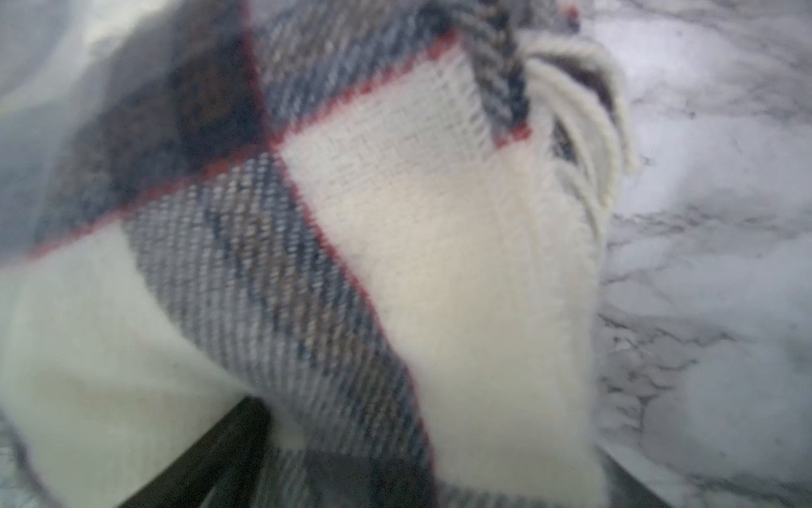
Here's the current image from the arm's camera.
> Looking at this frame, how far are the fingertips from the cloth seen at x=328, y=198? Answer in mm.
75mm
